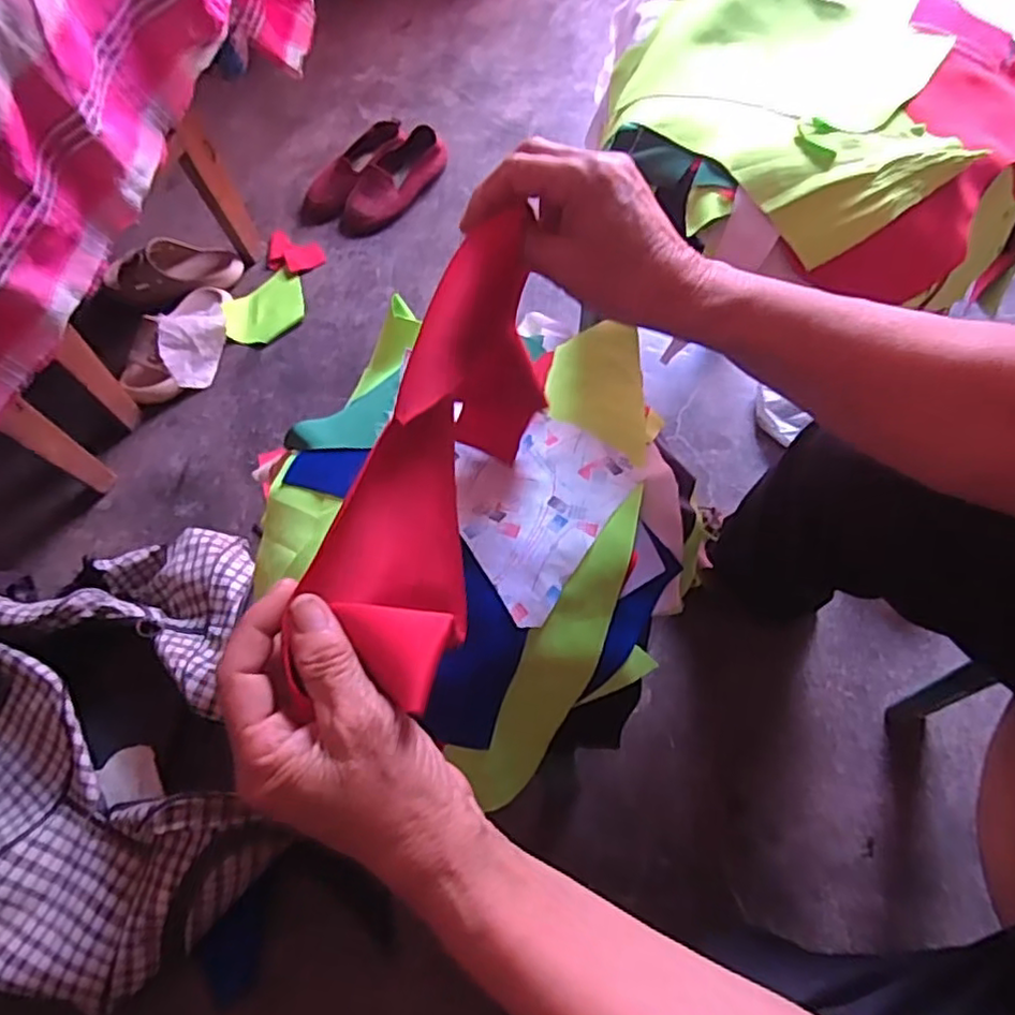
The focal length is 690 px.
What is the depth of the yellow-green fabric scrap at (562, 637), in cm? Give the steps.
Edge pixels: (639, 491), (446, 759)
Actual size ~ 23.0 cm
Size in pixels = sqrt((639 - 446)**2 + (759 - 491)**2) = 330 px
Distance = focal length * actual size / size in pixels = 690 * 23.0 / 330 = 48.1 cm
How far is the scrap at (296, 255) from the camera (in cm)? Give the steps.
Edge pixels: (268, 244), (325, 263)
Actual size ~ 9.5 cm
Size in pixels = sqrt((325 - 268)**2 + (263 - 244)**2) = 60 px
Distance = focal length * actual size / size in pixels = 690 * 9.5 / 60 = 109.2 cm
